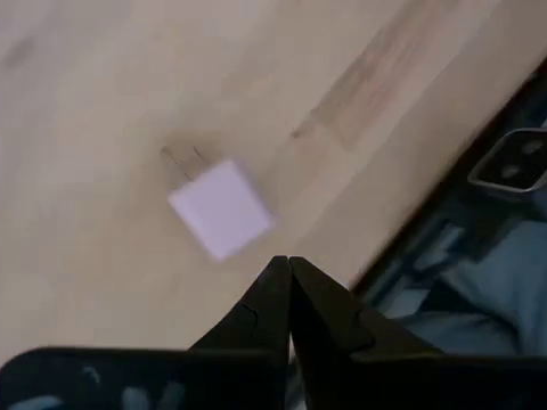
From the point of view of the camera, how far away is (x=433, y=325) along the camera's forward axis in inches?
9.35

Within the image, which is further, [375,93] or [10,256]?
[375,93]

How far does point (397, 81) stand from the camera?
0.743 ft

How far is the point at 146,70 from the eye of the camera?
7.49 inches

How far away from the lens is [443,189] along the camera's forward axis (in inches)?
9.52

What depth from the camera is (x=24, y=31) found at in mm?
173

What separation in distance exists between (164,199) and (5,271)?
0.307ft

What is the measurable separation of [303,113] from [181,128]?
0.229 feet

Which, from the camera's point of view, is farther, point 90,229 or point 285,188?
point 285,188

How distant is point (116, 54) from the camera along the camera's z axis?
7.31 inches

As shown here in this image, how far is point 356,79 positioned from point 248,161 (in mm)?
79

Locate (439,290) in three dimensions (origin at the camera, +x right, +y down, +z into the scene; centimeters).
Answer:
(10.2, 5.3, 23.5)

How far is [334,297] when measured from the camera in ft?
0.252

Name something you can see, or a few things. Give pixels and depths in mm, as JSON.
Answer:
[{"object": "pale pink block", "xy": [220, 210], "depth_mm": 184}]

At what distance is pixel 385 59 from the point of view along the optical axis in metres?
0.223

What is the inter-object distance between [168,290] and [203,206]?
0.204 feet

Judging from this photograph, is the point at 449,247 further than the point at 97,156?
Yes

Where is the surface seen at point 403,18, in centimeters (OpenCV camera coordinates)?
(7.6, -10.9, 22.2)
